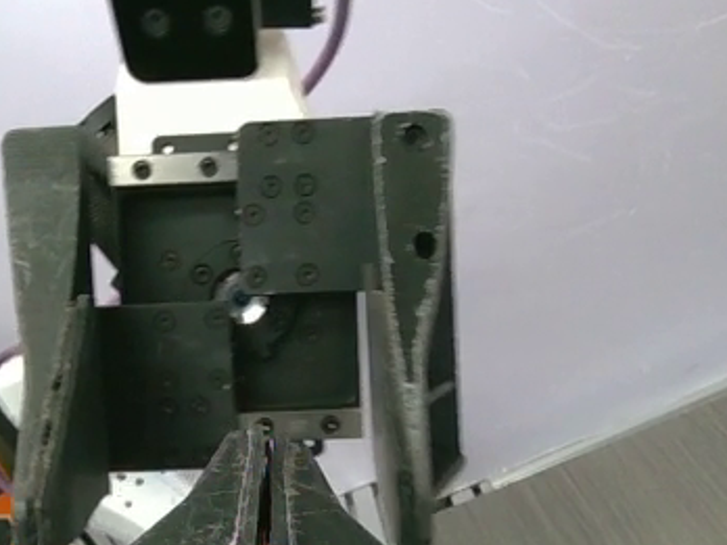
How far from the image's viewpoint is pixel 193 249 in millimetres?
248

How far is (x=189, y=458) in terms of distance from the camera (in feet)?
0.757

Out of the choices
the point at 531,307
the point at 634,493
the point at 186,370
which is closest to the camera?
the point at 186,370

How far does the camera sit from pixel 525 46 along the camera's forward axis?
0.698 m

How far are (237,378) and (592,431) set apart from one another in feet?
2.191

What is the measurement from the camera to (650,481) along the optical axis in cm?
69.0

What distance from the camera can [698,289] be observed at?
802mm

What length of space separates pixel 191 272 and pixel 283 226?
0.034m

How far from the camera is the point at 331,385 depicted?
0.810ft

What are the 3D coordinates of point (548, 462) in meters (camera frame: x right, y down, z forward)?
(0.176, 0.183, 0.790)

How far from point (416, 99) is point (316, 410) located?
1.613ft

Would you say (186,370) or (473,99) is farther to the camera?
(473,99)

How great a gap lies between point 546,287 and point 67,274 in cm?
62.3

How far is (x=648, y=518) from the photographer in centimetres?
65.4

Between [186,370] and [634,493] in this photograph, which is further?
[634,493]

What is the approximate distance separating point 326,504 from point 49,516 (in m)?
0.080

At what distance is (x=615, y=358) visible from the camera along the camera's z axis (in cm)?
81.5

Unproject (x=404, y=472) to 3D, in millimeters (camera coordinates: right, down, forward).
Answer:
(8, 42, 169)

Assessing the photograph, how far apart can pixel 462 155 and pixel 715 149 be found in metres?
0.223

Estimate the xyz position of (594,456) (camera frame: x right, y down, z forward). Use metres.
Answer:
(0.207, 0.166, 0.745)

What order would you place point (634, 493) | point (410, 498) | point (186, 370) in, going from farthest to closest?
point (634, 493) → point (186, 370) → point (410, 498)

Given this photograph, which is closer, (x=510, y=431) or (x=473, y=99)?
(x=473, y=99)

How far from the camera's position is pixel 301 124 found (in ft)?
0.780
